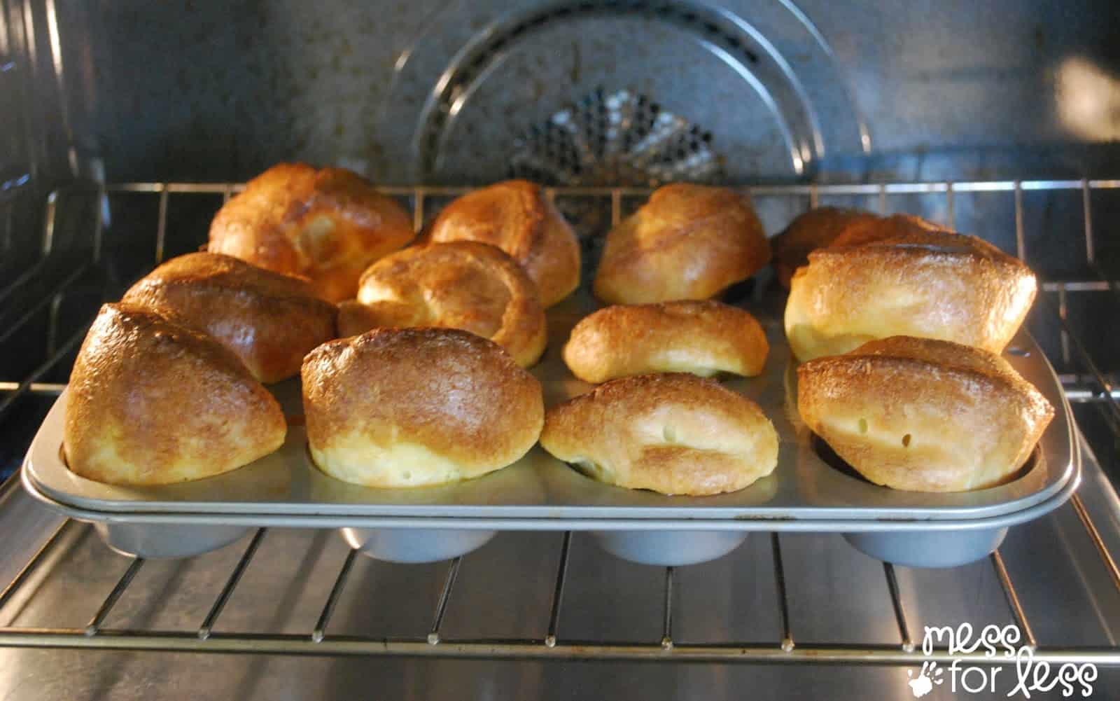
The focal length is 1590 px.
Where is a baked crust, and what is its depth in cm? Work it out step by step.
Position in the image: (923, 412)
Opposite edges: (798, 394), (1041, 433)
Size in the image = sqrt((1041 - 798)^2 + (433 - 394)^2) = 246 px
Real size ≈ 8.3 cm
Depth = focal length * real size / size in the image = 1590 * 8.3 / 246 = 53.6 cm
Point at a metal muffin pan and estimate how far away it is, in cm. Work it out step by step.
Position in the image: (571, 489)
Opposite edges: (38, 497), (1073, 482)
Size in the image = sqrt((1073 - 38)^2 + (497 - 482)^2) = 1035 px
Real size ≈ 34.5 cm
Depth = focal length * real size / size in the image = 1590 * 34.5 / 1035 = 53.0 cm
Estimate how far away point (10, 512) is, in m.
0.640
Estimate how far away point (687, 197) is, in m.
0.711
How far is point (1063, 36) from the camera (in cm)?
71.7
